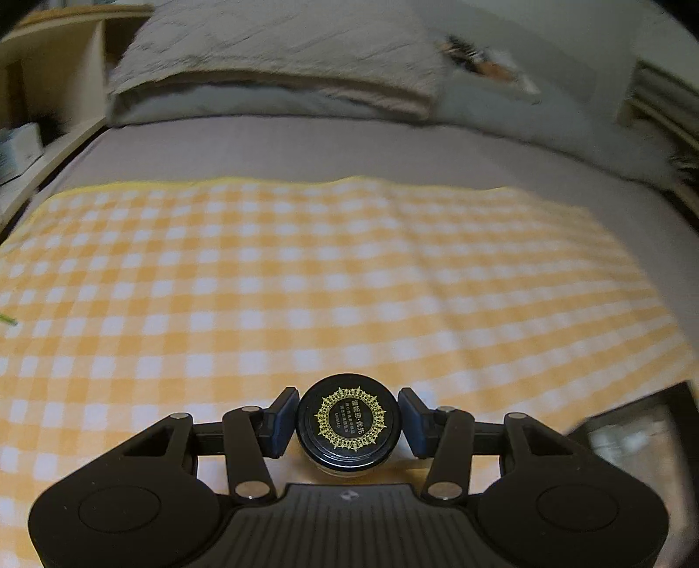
What's the depth of the pillow seen at (271, 57) in this frame? Roughly is fine. -> 47 cm
is the camera less than 10 cm away from the round black tin seen at (350, 437) -> No
If I'm looking through this camera, how far away is the checked cloth seen at (306, 284)? Roughly is fine. -> 29 cm
How far does the camera sit from pixel (284, 166)? Roughly is fine. -> 43 cm
Answer this for the image: pixel (268, 439) closer to the camera than pixel (565, 216)? -> Yes
Along the camera's optical axis, how much farther is pixel (615, 299) than pixel (69, 282)? Roughly is fine. -> 12 cm
From the camera's point of view, which is nearer: pixel (228, 57) or pixel (600, 437)? -> Pixel (600, 437)
Distance, the checked cloth seen at (306, 284) to the round black tin seen at (350, 437)? Roughly is fine. -> 18 cm
